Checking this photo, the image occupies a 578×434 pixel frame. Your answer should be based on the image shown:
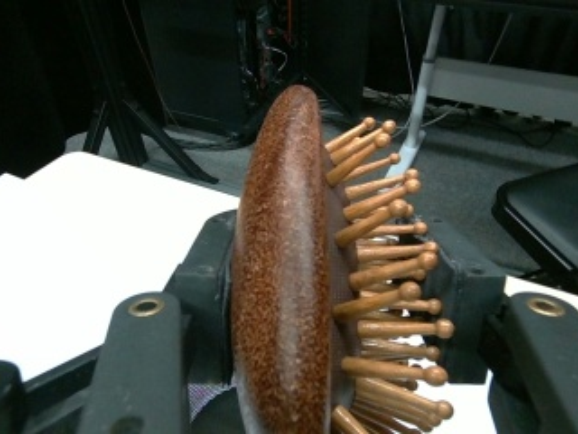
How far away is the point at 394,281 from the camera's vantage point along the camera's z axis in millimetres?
86

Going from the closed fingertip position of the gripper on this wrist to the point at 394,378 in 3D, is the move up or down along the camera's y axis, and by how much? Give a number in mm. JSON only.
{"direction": "down", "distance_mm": 25}

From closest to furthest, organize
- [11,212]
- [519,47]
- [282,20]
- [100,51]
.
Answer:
1. [11,212]
2. [100,51]
3. [519,47]
4. [282,20]

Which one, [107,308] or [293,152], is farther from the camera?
[107,308]

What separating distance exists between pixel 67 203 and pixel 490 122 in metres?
1.85

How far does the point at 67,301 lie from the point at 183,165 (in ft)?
3.85

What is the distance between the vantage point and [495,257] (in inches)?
47.90

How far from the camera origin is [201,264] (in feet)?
0.26

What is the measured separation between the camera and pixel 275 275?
65 mm

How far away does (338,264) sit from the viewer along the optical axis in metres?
0.08

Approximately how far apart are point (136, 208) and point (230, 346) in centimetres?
42.1

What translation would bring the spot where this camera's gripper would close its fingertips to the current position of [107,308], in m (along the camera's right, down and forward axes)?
(-0.166, 0.073, 0.226)

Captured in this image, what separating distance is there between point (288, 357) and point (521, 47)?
1.83m

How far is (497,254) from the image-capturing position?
122.9 cm

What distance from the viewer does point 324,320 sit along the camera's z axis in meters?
0.06

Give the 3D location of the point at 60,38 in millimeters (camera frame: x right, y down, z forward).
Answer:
(-748, -583, 1277)

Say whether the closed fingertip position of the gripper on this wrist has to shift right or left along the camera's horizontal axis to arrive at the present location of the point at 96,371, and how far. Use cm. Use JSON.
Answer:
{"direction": "left", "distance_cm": 3.7}

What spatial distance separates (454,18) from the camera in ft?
5.24

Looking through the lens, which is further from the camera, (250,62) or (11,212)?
(250,62)

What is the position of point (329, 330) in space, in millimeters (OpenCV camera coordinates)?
(7, 18, 64)

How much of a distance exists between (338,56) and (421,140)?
1.608ft

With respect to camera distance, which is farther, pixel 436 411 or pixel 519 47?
pixel 519 47

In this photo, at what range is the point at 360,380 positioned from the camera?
8.0 centimetres

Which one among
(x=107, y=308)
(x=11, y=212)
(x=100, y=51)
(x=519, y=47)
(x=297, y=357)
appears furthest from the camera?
(x=519, y=47)

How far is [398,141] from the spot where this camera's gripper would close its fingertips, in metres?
1.69

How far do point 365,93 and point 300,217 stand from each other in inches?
77.90

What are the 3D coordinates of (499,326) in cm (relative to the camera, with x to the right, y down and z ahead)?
(4.0, 2.1, 7.4)
